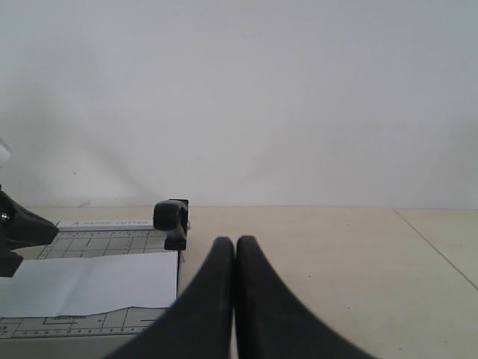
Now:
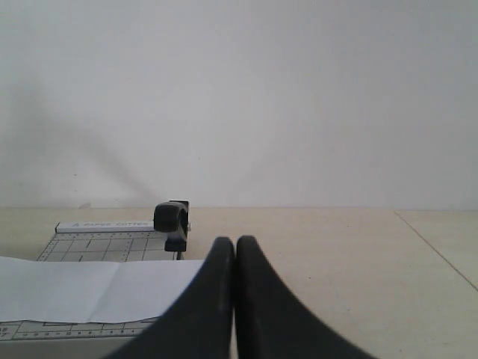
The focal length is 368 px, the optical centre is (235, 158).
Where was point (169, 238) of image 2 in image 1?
[168, 236]
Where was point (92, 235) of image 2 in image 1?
[91, 234]
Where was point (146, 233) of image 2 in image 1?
[145, 232]
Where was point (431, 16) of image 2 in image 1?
[431, 14]
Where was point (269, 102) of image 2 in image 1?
[269, 100]
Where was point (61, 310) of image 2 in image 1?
[61, 309]
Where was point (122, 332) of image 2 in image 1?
[122, 330]
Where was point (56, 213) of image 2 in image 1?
[56, 212]
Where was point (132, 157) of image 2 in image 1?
[132, 156]
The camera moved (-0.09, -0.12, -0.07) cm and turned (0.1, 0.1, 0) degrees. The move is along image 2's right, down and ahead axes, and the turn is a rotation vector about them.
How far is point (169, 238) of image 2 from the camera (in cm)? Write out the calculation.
Match in image 1: (168, 236)
Lens distortion: small
With the camera's turn undone = (168, 236) rotated by (-0.1, -0.1, 0) degrees = (167, 237)
Shift in x = 167 - 169 = -2 px, too small to triangulate
Estimated depth ≈ 52.3 cm
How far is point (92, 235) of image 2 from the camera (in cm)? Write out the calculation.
Match in image 1: (91, 234)
Lens distortion: small
With the camera's turn undone = (91, 234) rotated by (-0.1, -0.1, 0) degrees = (90, 235)
Shift in x = 90 - 92 = -2 px, too small to triangulate
Estimated depth ≈ 53.8 cm
